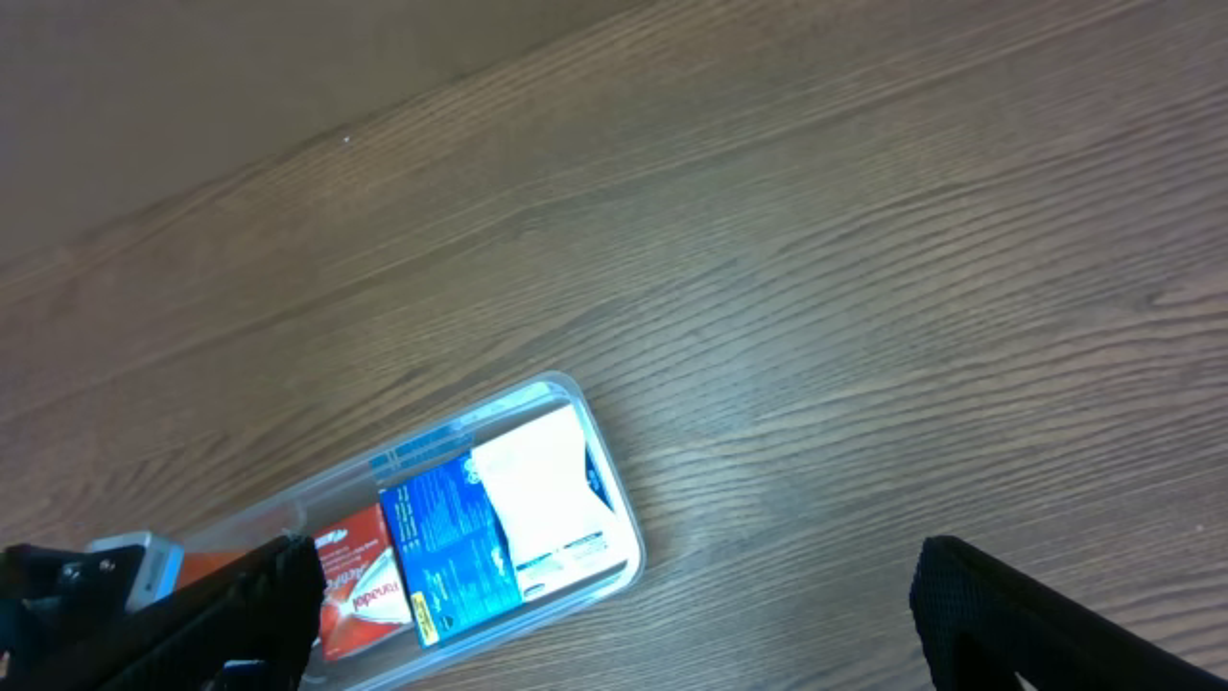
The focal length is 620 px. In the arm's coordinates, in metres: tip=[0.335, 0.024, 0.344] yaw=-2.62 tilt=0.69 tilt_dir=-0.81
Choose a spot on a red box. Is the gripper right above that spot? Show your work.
Red box: pixel (365, 615)
Going straight down, the gripper lands at: (707, 510)
Offset right in the image ≈ -0.238 m
Offset up in the image ≈ -0.074 m
Image right, in the arm's axes = (cos(yaw), sin(yaw)) = (cos(-2.62), sin(-2.62)) = (-0.867, -0.498)
Image up, in the arm's axes = (-sin(yaw), cos(yaw)) = (0.498, -0.867)
Move = offset right × image right + offset up × image up = -0.238 × (-0.867, -0.498) + (-0.074) × (0.498, -0.867) = (0.169, 0.183) m
New position = tip + move = (0.335, 0.024) + (0.169, 0.183) = (0.504, 0.207) m
Length of the move = √(0.169² + 0.183²) = 0.249 m
Lined up (within 0.02 m)? 0.249 ≥ 0.02, so no
